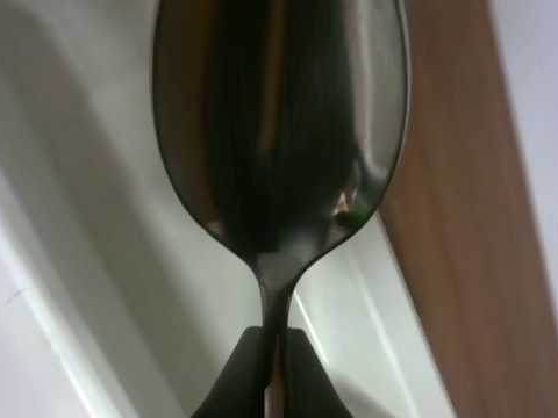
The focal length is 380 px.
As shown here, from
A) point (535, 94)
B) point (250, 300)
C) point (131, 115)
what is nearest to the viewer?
point (131, 115)

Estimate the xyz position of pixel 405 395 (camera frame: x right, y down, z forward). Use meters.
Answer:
(0.057, 0.085, 0.172)

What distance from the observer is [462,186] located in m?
0.272

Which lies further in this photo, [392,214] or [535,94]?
[535,94]

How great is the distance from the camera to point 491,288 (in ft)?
0.927

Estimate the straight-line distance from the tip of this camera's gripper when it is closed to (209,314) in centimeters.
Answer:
8.9

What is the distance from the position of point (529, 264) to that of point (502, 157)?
0.090 metres

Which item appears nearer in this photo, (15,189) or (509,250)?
(15,189)

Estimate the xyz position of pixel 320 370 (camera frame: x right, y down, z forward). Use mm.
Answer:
(8, 30, 71)

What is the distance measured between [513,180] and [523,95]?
0.065 meters

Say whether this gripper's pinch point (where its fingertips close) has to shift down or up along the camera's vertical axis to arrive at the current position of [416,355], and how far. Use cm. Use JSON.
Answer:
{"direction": "down", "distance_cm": 3.3}

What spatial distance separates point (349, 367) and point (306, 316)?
0.033m

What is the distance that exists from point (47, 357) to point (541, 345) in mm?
350

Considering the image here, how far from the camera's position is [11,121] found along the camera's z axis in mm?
143

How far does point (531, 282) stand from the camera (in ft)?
1.006

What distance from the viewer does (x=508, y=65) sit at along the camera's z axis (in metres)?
0.290

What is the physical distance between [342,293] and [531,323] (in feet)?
0.732

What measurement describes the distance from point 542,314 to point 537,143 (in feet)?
0.458

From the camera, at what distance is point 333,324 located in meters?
0.188

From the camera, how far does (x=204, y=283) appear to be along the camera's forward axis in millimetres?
177

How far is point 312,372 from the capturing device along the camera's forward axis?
0.069 metres

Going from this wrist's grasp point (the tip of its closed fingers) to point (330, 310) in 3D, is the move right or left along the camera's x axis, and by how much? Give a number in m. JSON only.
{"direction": "right", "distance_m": 0.028}

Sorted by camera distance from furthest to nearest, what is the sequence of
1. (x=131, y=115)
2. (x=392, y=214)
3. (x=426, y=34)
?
(x=426, y=34) → (x=392, y=214) → (x=131, y=115)

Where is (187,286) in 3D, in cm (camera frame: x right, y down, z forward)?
(-4.2, 3.6, 17.3)

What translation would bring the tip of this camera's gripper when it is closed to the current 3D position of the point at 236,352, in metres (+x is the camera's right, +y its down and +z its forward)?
(-0.007, -0.005, -0.017)

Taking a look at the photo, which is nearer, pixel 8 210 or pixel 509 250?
pixel 8 210

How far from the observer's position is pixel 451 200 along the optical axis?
26.6 centimetres
